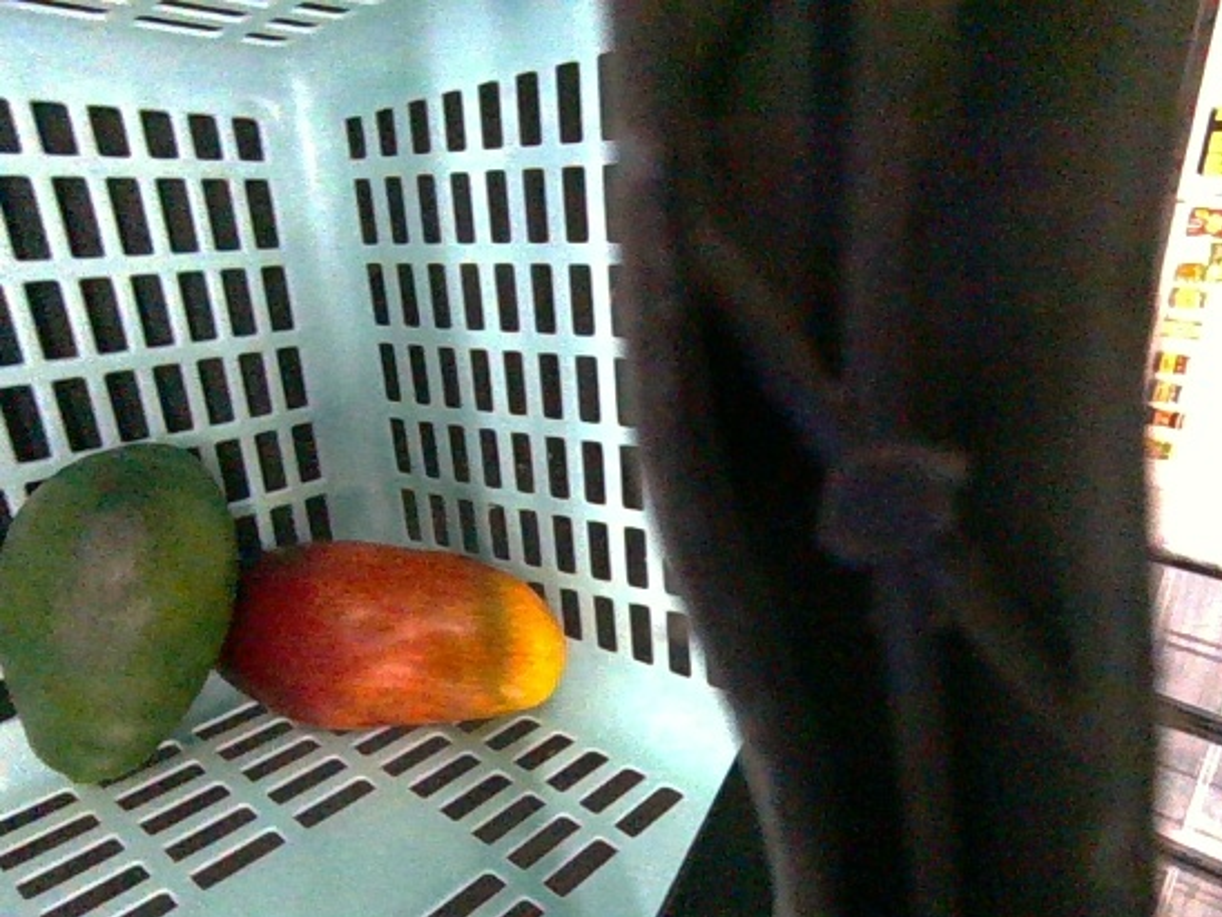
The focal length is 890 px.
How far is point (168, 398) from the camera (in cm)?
27.6
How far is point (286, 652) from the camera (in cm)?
28.1
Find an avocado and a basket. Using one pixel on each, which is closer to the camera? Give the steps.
Avocado: at (121, 552), depth ≈ 24.0 cm
Basket: at (308, 251), depth ≈ 29.7 cm
Comparison: 24.0 < 29.7
Closer to the camera: avocado
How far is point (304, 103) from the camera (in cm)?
28.0
